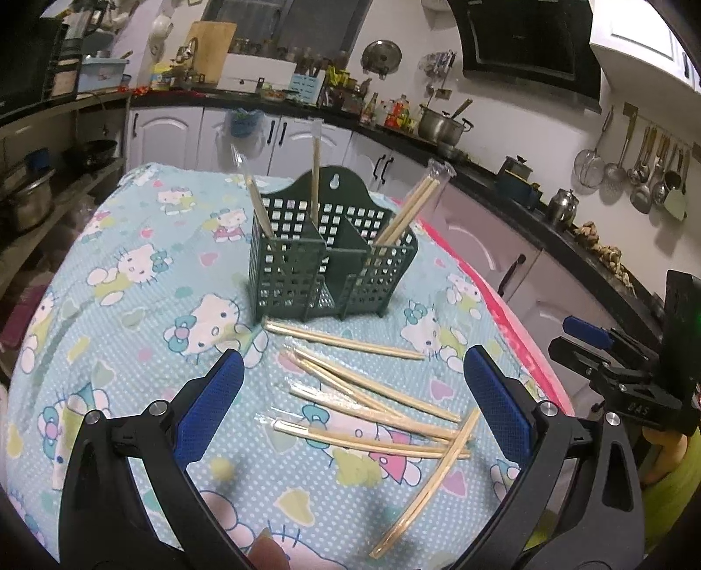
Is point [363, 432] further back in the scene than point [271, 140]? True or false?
false
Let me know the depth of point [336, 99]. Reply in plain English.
Its depth is about 61.5 inches.
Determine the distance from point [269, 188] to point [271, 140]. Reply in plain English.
Best guess: 33.4 inches.
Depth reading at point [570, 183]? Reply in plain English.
Estimated at 31.4 inches.
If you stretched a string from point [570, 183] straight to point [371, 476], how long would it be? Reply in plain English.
I'd say 48.5 inches.
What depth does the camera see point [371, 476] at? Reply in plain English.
Point [371, 476] sits about 7.1 inches away.
